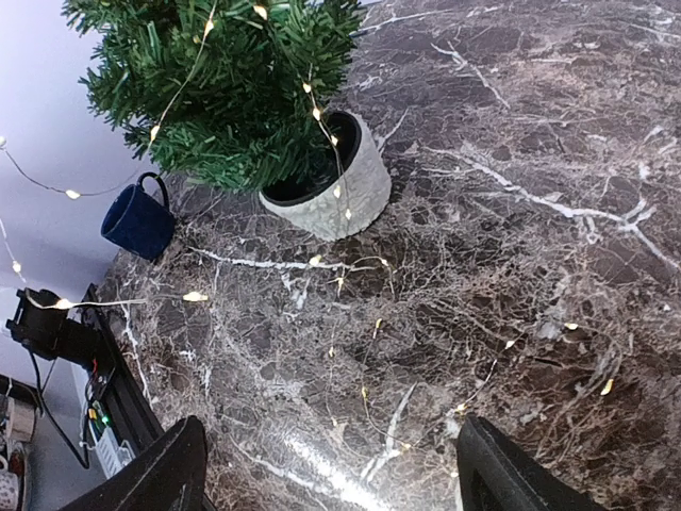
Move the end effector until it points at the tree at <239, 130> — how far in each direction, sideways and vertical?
left by 4.9 centimeters, up by 6.9 centimeters
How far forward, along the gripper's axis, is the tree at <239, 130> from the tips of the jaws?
12.9 centimeters
